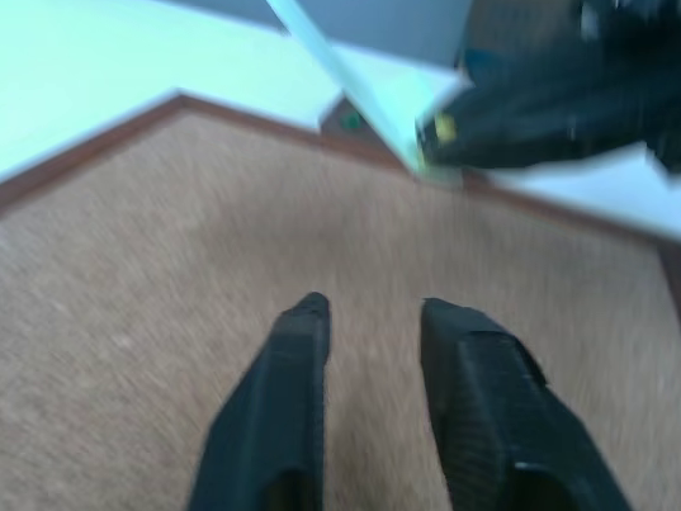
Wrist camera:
In terms of distance to the camera, which is greater: the spot at (25,402) or the spot at (548,322)?
The spot at (548,322) is the farther one.
Please report how much more distance separates the camera from the spot at (354,388) than from the spot at (315,363).
Roughly 73mm.
Say the depth of the spot at (356,394).
146mm, roughly.
Find the depth of the spot at (228,244).
The depth is 196mm.
Guess how far the spot at (651,473) is from the lens.
Looks like 141mm.
What is the true 3D distance from the spot at (548,322) to the spot at (651,473)?
Somewhere around 61mm.
